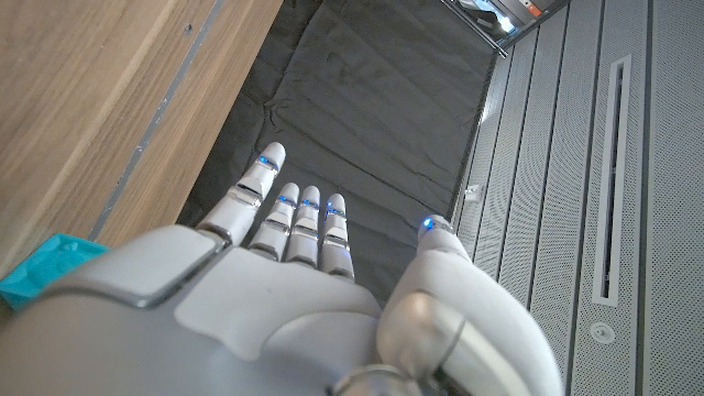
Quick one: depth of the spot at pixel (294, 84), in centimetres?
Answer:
74.9 centimetres
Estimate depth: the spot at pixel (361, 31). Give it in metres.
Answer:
0.863 metres
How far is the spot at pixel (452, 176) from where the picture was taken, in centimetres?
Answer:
100.0 centimetres
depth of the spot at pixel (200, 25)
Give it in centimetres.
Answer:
31.7 centimetres
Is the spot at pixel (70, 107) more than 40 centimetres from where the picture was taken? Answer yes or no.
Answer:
No
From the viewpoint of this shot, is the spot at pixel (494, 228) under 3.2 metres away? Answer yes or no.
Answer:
Yes
